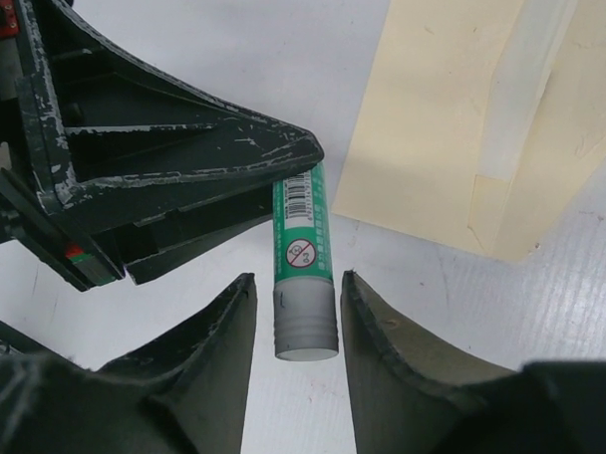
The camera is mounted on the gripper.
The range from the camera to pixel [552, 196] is 25 centimeters.
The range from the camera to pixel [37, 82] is 13 centimeters.
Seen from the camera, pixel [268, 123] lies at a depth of 15 centimeters.
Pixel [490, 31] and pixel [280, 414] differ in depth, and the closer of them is pixel [490, 31].
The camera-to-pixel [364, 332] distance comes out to 9 centimeters.
